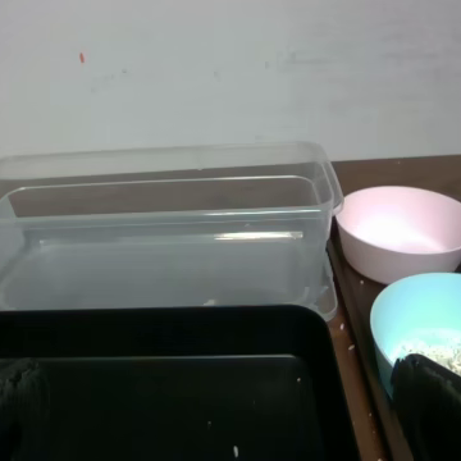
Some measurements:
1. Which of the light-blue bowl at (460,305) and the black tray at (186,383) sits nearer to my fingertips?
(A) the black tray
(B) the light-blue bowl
(A) the black tray
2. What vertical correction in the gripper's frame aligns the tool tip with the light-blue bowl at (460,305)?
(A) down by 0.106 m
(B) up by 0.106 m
(A) down by 0.106 m
